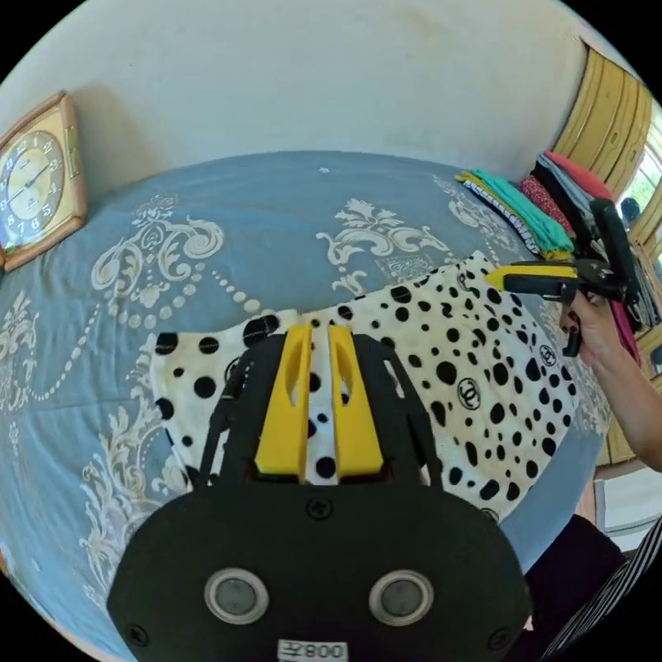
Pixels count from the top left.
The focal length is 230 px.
[INFO] deeper of the point at 398,175 and the point at 273,268: point at 398,175
[INFO] deeper of the point at 173,271 and the point at 140,372: point at 173,271
[INFO] deeper of the point at 354,205 and the point at 448,170: point at 448,170
